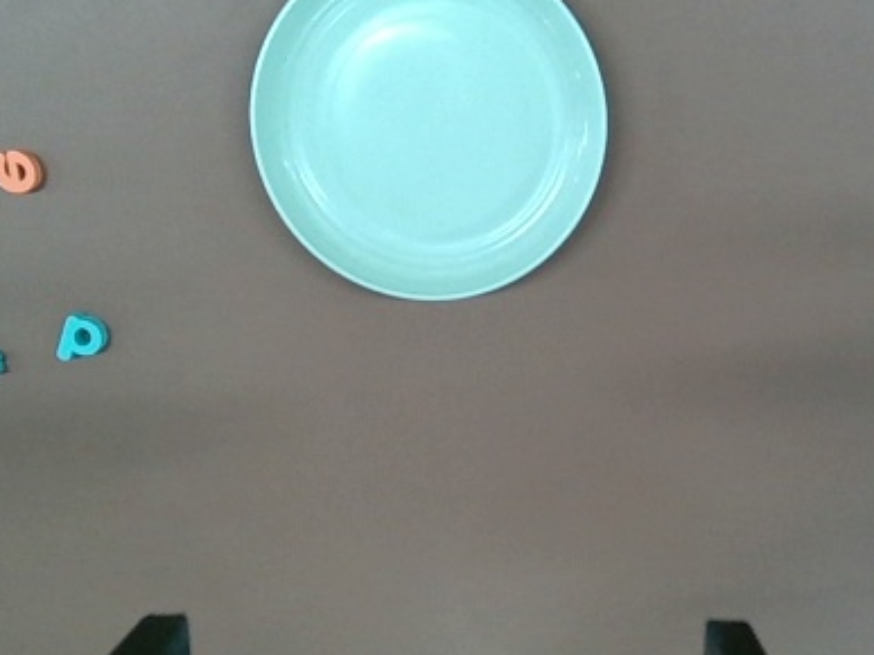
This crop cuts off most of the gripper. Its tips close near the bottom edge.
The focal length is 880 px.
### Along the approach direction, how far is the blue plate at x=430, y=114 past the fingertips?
35.9cm

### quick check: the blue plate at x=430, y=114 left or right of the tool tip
left

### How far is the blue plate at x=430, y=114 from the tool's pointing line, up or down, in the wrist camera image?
13.9cm up

